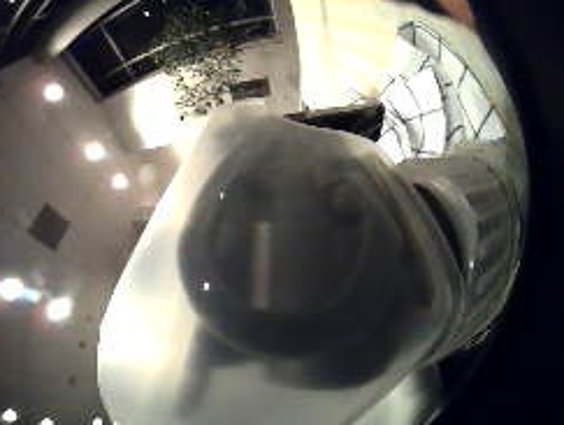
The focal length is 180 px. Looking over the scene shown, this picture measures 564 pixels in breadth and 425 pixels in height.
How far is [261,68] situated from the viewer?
277.0cm

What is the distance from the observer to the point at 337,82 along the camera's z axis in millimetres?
471

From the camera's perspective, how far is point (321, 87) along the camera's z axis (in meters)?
0.607

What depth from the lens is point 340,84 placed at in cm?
46.2
